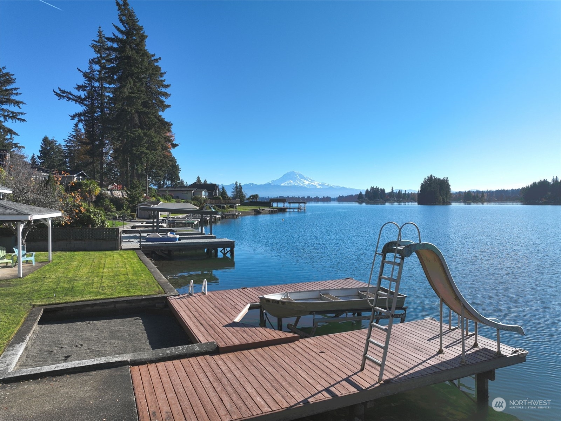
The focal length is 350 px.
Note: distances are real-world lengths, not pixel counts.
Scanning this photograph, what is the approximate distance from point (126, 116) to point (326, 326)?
41.6m

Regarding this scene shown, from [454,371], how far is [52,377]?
304 inches

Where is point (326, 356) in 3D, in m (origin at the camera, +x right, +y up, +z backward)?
(1.01, -3.20, -7.64)

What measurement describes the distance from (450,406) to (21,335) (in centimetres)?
994

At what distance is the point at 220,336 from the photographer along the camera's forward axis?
28.2 feet

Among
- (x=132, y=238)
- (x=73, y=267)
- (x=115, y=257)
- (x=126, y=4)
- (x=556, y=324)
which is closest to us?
(x=556, y=324)

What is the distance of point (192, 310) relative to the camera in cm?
1099

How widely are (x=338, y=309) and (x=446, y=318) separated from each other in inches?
149

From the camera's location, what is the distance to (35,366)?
7.71 meters

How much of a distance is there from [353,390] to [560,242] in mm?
44292

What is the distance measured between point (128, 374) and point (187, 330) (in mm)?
2795

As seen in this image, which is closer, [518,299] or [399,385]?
[399,385]

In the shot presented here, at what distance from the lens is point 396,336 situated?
8930 millimetres

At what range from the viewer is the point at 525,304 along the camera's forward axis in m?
15.7

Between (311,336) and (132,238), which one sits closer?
(311,336)

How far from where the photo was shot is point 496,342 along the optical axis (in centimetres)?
842

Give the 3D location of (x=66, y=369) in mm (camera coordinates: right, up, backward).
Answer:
(-4029, -2999, -6571)

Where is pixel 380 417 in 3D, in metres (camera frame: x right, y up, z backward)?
(2.04, -4.23, -7.12)

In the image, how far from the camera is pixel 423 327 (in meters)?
9.60

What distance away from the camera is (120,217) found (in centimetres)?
4330

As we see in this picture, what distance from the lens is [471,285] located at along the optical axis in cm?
1916

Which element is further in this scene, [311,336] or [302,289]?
[302,289]

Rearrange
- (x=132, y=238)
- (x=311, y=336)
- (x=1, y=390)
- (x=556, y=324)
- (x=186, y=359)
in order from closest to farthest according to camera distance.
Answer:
(x=1, y=390) → (x=186, y=359) → (x=311, y=336) → (x=556, y=324) → (x=132, y=238)
